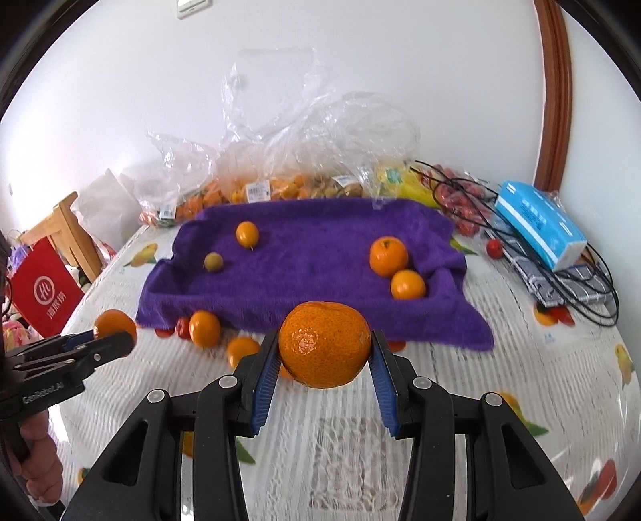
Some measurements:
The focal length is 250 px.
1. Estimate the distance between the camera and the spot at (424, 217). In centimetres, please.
Relative to the camera, the spot at (424, 217) sits at a depth of 30.8 cm.
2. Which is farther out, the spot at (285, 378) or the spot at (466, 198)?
Of the two, the spot at (285, 378) and the spot at (466, 198), the farther is the spot at (466, 198).
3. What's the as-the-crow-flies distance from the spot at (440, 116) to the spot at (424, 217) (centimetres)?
A straight line from the spot at (440, 116) to the spot at (424, 217) would be 28.1 cm long.
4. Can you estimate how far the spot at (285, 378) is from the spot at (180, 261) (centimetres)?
distance from the spot at (180, 261) to the spot at (285, 378) is roughly 20.2 cm
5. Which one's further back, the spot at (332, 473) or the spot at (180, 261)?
Looking at the spot at (332, 473) and the spot at (180, 261), the one further back is the spot at (180, 261).
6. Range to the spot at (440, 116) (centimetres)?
The camera is separated from the spot at (440, 116) by 39.4 cm.
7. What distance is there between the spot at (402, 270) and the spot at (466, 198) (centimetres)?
The spot at (402, 270) and the spot at (466, 198) sit about 21.6 cm from each other.
